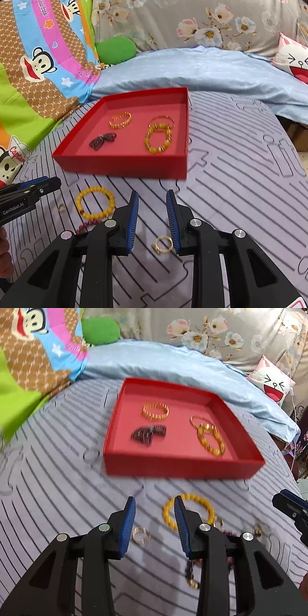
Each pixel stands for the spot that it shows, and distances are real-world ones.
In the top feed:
The estimated distance from point 146,277 to point 60,128 is 48.8 centimetres.
Of the two, point 146,277 and point 60,128, the farther is point 60,128.
The scene depth at point 93,121 is 35.2 centimetres.
In this photo, of point 265,205 and point 126,247, the one closer to the camera is point 126,247.
From the viewpoint of this photo, point 92,213 is 18.9 centimetres away.
